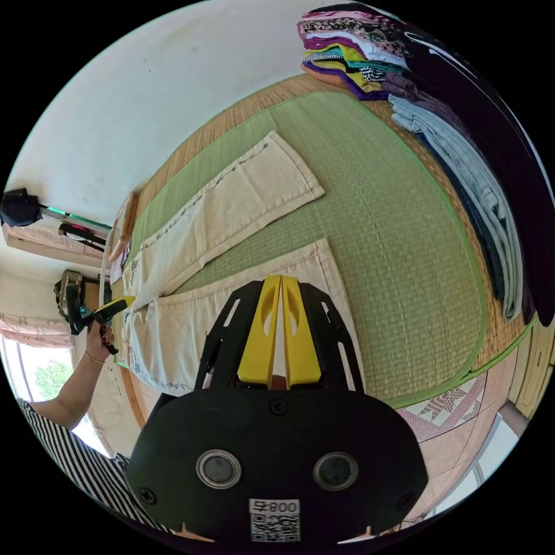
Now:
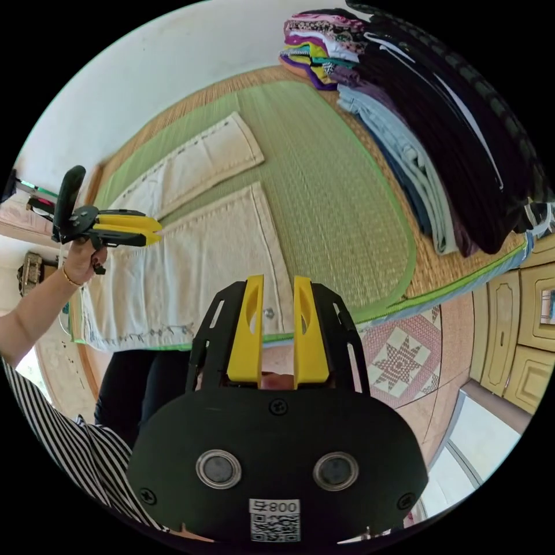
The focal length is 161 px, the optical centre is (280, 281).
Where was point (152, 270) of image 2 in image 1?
[203, 328]
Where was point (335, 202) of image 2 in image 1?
[414, 266]
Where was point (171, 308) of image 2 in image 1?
hidden
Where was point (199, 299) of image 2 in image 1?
hidden
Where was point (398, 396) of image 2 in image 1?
[439, 425]
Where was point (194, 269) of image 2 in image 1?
hidden
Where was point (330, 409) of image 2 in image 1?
on the gripper
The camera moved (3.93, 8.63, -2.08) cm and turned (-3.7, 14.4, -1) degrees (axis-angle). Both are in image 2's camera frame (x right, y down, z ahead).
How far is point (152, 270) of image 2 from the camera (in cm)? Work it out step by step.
Same point in image 1: (203, 328)
Lens distortion: too large to triangulate
Depth ~ 24.8 cm
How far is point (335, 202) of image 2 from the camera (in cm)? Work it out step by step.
Same point in image 1: (414, 266)
Lens distortion: too large to triangulate
Depth ~ 20.6 cm
